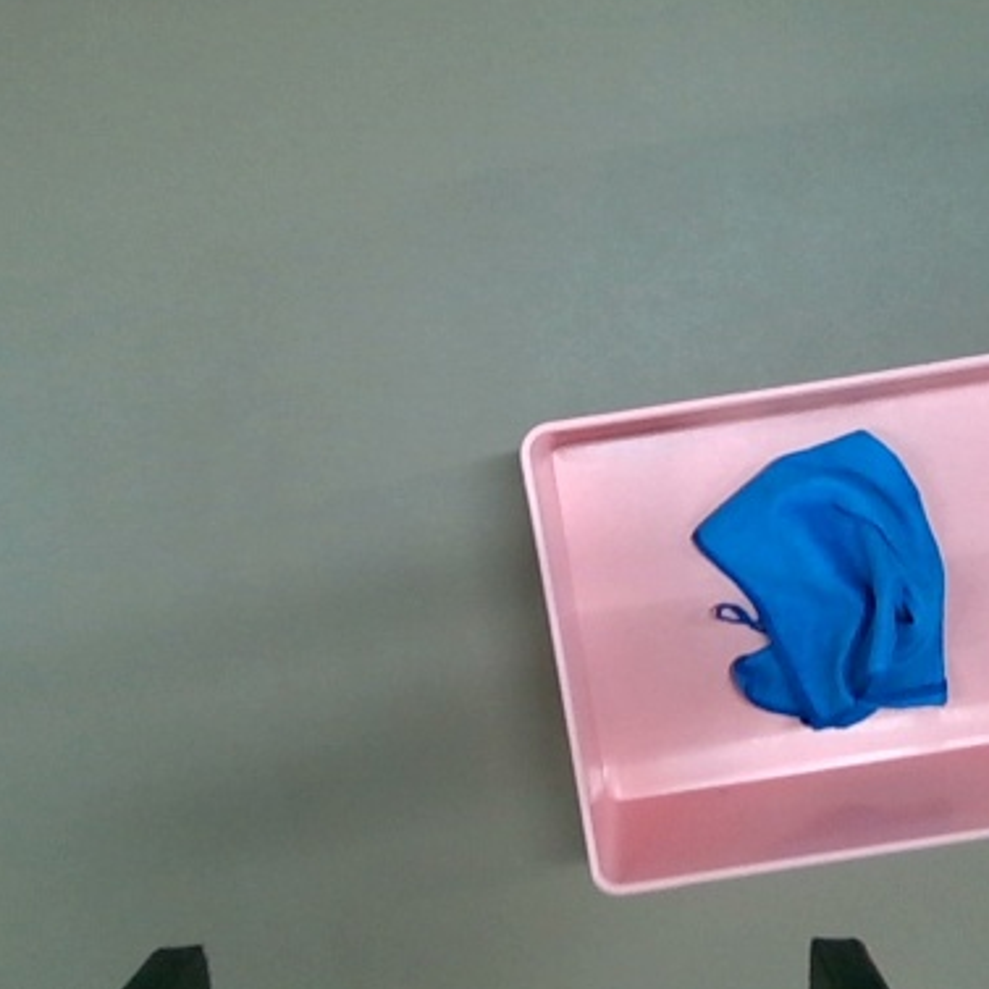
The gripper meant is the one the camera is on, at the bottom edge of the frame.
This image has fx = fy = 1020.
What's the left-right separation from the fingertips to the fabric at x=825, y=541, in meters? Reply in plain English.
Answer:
Looks like 0.152 meters right.
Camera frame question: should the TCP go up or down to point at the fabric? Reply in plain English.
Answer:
That's a move up.
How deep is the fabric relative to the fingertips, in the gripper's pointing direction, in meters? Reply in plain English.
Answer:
0.407 meters or so.
